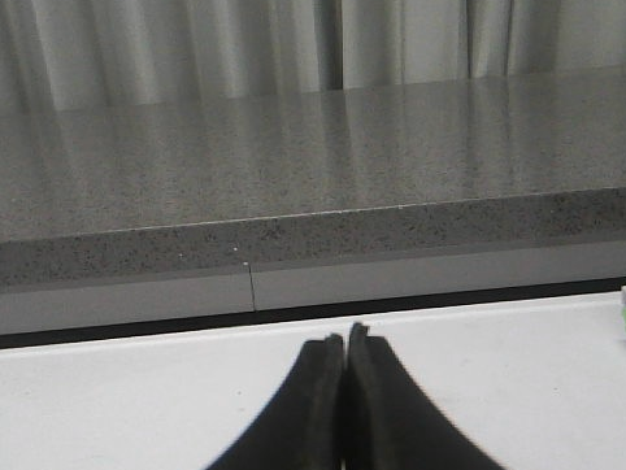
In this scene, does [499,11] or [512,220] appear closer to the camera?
[512,220]

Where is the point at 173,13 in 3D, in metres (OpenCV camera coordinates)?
(-0.227, -0.361, 1.056)

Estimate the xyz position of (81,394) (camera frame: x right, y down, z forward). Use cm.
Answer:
(-16.8, 11.6, 47.5)

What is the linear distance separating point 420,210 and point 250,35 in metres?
0.655

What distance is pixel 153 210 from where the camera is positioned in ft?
1.807

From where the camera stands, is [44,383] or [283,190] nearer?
[44,383]

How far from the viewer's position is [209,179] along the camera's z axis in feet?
2.061

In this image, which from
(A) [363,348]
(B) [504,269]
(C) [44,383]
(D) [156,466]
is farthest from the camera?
(B) [504,269]

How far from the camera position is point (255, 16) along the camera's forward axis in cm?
104.4

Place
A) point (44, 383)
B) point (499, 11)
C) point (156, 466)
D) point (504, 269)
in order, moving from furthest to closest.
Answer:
1. point (499, 11)
2. point (504, 269)
3. point (44, 383)
4. point (156, 466)

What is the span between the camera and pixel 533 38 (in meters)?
1.111

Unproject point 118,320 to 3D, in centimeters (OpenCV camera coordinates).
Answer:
(-16.3, 7.2, 54.8)

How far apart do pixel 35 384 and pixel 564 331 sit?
1.324ft

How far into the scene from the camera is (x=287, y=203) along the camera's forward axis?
0.538 metres

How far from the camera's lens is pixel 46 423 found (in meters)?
0.446

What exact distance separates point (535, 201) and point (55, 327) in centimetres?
40.9

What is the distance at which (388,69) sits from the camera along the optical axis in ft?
3.622

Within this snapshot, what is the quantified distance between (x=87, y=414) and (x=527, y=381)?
0.999ft

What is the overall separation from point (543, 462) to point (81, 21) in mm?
975

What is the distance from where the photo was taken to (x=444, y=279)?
54.0 cm

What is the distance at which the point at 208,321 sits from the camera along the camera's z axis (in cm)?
55.5

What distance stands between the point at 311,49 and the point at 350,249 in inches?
24.28

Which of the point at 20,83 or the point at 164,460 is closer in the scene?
the point at 164,460
